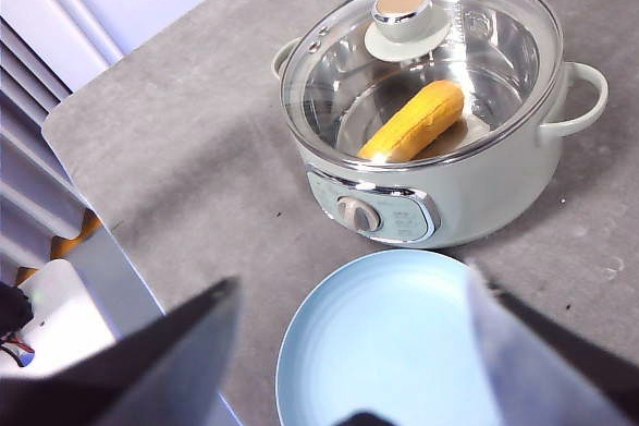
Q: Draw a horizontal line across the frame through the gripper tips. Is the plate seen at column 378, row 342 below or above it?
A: below
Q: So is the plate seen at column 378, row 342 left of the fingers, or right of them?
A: right
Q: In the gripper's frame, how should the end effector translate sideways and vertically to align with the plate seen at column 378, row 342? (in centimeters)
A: 1.9 centimeters right and 20.0 centimeters down
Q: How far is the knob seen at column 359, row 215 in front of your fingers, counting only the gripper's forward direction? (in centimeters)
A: 25.0 centimeters
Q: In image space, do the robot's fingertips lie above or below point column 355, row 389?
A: above
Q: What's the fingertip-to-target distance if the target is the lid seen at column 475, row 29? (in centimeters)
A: 39.8 centimeters
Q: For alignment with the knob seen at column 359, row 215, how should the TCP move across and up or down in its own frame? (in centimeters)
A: 0.3 centimeters right and 9.0 centimeters down
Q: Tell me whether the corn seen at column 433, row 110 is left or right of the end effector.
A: right
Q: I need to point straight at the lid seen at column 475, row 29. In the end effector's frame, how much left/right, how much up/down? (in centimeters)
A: 11.4 centimeters right and 4.6 centimeters up
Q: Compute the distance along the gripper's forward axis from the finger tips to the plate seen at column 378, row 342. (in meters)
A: 0.229 meters
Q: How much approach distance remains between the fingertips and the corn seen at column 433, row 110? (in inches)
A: 13.2 inches
